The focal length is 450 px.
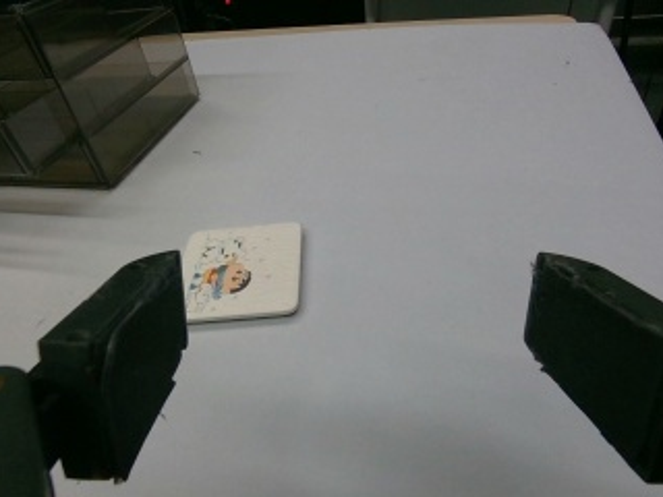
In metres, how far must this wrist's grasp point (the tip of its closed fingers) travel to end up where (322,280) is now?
0.089

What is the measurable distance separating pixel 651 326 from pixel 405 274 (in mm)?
131

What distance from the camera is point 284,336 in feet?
0.590

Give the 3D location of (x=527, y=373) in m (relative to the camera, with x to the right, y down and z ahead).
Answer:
(0.068, 0.043, 0.158)

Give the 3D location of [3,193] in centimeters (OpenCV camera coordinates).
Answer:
(-21.9, -3.7, 29.0)

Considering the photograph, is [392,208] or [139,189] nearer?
[392,208]

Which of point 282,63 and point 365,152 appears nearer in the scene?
point 365,152

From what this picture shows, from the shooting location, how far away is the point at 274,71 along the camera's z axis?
0.397 metres

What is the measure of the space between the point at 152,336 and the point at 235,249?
0.140 meters

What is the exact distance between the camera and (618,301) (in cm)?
7.6

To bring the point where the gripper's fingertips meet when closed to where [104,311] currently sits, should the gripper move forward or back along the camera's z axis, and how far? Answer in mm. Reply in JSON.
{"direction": "back", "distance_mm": 46}

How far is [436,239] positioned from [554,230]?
53 millimetres

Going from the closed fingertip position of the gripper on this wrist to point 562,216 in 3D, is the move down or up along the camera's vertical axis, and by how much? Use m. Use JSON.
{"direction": "up", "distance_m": 0.022}

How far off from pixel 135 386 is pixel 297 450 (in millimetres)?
90

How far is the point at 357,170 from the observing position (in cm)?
26.3

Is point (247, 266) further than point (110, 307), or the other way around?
point (247, 266)

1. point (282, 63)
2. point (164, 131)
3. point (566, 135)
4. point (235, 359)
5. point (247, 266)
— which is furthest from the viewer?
point (282, 63)

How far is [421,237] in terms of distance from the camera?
215mm

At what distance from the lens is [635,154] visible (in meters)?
0.248

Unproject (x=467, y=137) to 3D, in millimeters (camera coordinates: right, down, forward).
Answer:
(83, -68, 279)

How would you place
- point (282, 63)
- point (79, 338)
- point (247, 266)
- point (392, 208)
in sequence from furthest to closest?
point (282, 63) → point (392, 208) → point (247, 266) → point (79, 338)

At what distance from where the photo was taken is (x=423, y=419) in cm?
14.9

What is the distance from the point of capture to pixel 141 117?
0.996ft

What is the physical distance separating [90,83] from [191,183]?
0.080 metres

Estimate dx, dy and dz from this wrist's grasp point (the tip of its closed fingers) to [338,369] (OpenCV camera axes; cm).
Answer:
(-0.2, 3.8, 5.4)

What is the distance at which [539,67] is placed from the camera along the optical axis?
34.3 centimetres

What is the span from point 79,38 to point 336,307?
8.27 inches
